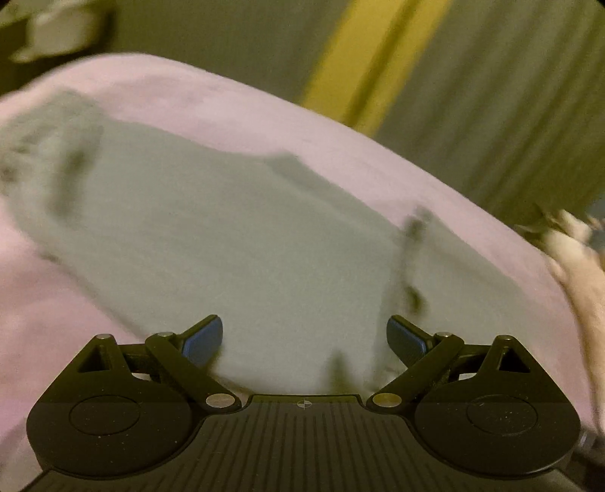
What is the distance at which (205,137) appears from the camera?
14.23 inches

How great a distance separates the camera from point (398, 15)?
0.803m

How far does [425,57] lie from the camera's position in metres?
0.918

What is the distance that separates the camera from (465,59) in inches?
34.21

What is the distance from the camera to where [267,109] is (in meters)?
0.486

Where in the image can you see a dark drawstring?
[414,299]

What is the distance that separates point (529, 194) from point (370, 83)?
41.05 inches

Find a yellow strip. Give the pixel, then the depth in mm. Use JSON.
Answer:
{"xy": [362, 64], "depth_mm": 979}

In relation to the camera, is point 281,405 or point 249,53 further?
point 249,53

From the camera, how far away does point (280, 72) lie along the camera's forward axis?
1.074 m

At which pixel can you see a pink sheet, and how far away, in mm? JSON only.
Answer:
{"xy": [235, 101], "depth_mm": 459}

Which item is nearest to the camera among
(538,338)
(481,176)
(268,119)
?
(538,338)

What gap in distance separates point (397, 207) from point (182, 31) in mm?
1355

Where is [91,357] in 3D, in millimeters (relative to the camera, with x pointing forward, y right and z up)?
(70, -72, -36)

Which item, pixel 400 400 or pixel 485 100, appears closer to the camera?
pixel 400 400

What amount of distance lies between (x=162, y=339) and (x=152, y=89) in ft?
1.640

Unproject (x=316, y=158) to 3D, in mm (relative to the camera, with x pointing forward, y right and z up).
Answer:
(428, 17, 143)

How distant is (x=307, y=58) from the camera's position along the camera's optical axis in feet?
3.330

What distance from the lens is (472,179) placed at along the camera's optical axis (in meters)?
1.223

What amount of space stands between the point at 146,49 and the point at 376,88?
1182 mm
